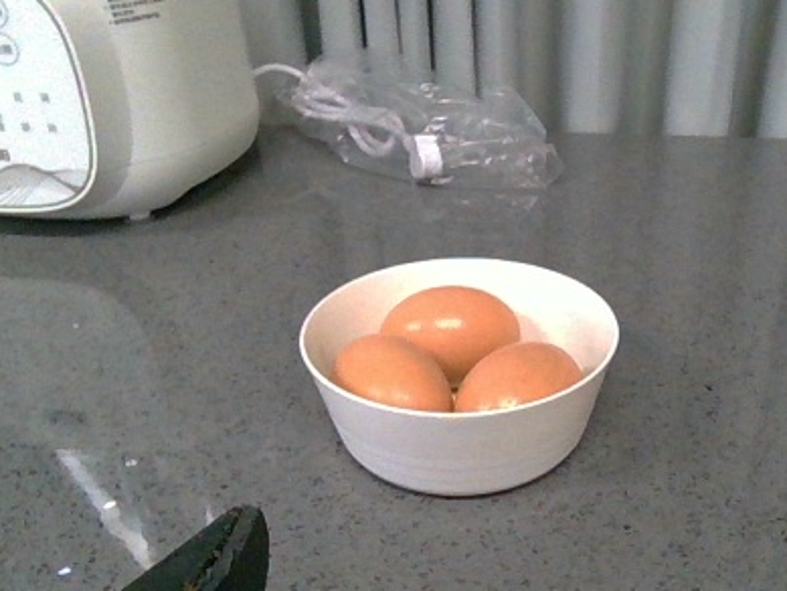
[request] Is the gripper more to the left than the white bowl at (x=440, y=454) is? Answer yes or no.
[reply] No
[request] Tell me how far the end effector's fingertips are from the smooth orange-brown egg at (x=520, y=373). (in millimetres) Number only.
[reply] 183
